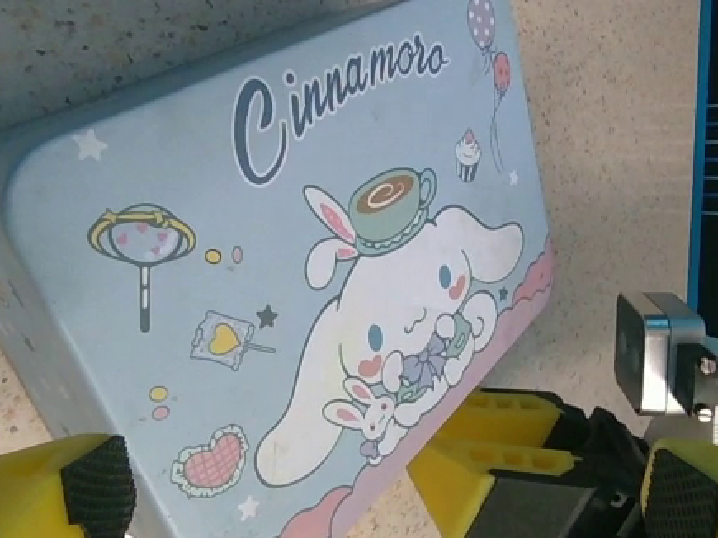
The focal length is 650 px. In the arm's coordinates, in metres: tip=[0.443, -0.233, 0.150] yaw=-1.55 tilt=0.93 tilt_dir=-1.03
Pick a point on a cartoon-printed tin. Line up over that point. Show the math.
Cartoon-printed tin: at (255, 266)
Where the gripper would land: (161, 386)
Offset right in the picture ≈ 0.023 m
Offset up in the picture ≈ 0.023 m
Picture right, in the arm's axes = (cos(yaw), sin(yaw)) = (cos(-1.55), sin(-1.55)) = (0.021, -1.000)
Picture up, in the arm's axes = (-sin(yaw), cos(yaw)) = (1.000, 0.021)
Move = offset right · picture right + offset up · picture up = 0.023 · (0.021, -1.000) + 0.023 · (1.000, 0.021) = (0.023, -0.023) m
Goal = tip + move = (0.443, -0.233) + (0.023, -0.023) = (0.466, -0.256) m
Length of the move = √(0.023² + (-0.023)²) = 0.033 m
Lined up to begin with (within 0.02 m)? 0.033 ≥ 0.02, so no
